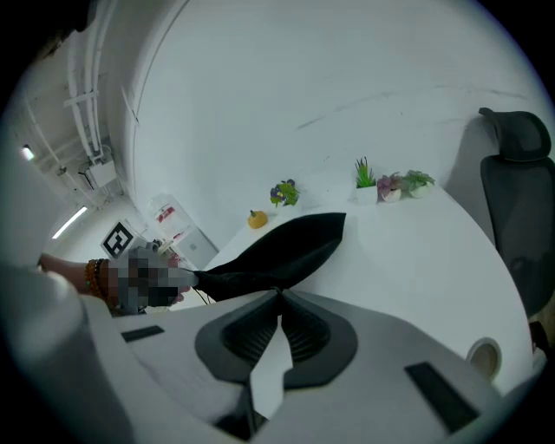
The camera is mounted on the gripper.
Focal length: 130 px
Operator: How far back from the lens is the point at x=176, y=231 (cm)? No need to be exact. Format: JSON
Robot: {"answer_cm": 111}
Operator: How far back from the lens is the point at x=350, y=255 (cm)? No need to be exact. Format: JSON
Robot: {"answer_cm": 27}
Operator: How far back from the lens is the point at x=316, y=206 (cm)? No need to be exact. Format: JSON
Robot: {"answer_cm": 54}
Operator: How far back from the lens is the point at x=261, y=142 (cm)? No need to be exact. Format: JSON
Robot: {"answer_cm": 47}
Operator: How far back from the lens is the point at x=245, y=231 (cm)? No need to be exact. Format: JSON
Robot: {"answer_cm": 68}
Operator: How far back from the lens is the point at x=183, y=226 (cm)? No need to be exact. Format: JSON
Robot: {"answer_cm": 116}
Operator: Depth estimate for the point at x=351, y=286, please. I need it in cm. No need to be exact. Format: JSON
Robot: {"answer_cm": 21}
